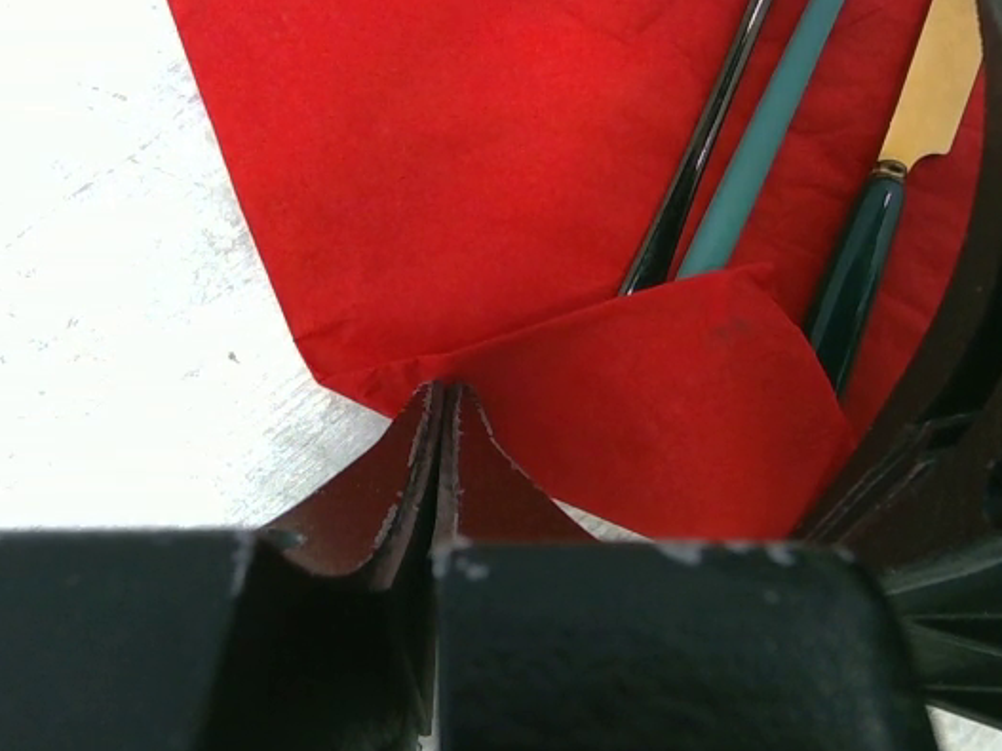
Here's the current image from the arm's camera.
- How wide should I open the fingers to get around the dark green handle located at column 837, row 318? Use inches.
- 0.4 in.
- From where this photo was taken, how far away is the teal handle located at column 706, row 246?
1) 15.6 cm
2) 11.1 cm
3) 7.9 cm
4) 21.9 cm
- 1) 15.6 cm
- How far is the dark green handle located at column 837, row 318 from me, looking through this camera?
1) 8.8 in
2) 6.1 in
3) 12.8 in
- 2) 6.1 in
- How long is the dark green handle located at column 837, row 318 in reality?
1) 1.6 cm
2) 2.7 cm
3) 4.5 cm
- 3) 4.5 cm
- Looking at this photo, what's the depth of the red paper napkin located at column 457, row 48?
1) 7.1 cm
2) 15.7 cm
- 2) 15.7 cm
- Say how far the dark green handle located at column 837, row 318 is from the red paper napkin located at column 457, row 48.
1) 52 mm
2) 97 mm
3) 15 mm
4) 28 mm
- 2) 97 mm
